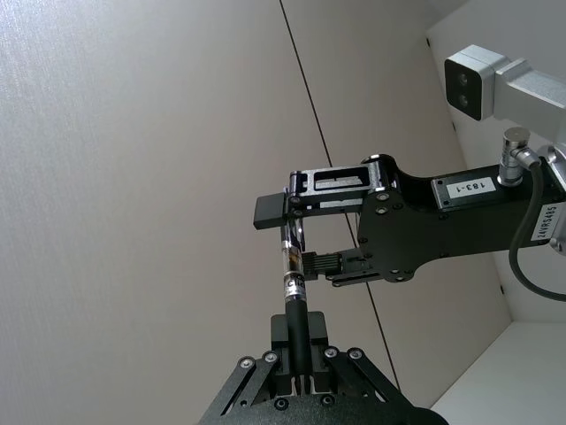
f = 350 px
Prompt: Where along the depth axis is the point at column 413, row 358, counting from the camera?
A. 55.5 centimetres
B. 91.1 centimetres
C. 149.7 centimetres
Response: A.

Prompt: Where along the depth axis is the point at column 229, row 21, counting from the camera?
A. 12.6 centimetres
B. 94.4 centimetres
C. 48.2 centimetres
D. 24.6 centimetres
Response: C.

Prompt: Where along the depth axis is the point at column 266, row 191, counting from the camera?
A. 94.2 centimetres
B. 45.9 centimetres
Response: B.

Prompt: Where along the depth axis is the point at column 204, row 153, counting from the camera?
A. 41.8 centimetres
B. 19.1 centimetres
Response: A.

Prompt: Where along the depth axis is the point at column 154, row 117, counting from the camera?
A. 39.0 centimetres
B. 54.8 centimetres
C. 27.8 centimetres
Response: A.

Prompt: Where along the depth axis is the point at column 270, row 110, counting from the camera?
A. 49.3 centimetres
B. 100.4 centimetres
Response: A.

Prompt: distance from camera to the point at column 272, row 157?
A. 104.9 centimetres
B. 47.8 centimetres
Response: B.

